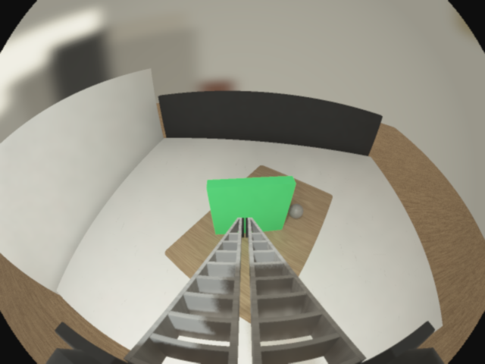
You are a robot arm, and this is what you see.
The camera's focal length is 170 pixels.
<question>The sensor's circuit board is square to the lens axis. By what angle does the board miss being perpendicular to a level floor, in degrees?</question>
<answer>41°</answer>
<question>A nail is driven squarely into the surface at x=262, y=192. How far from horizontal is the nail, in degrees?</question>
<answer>0°</answer>
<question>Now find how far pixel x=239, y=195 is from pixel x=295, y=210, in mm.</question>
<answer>177 mm</answer>
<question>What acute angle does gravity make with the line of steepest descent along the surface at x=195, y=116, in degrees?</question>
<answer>0°</answer>
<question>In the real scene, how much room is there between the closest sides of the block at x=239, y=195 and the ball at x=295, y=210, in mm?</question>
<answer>29 mm</answer>
